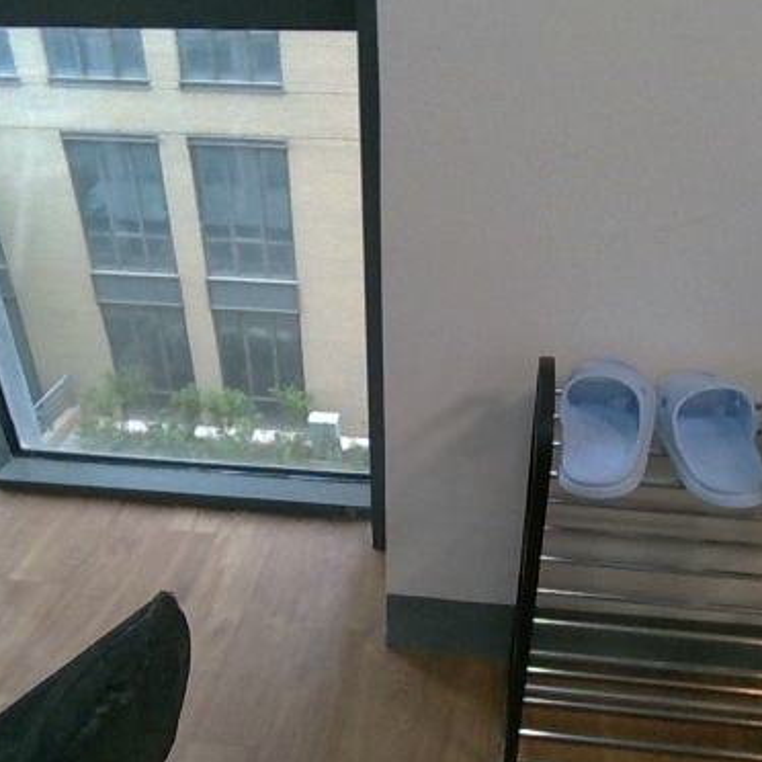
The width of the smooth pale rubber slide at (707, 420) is 94 millimetres.
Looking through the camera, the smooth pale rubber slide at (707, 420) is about 850 millimetres away.
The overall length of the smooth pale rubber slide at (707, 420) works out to 143 millimetres.
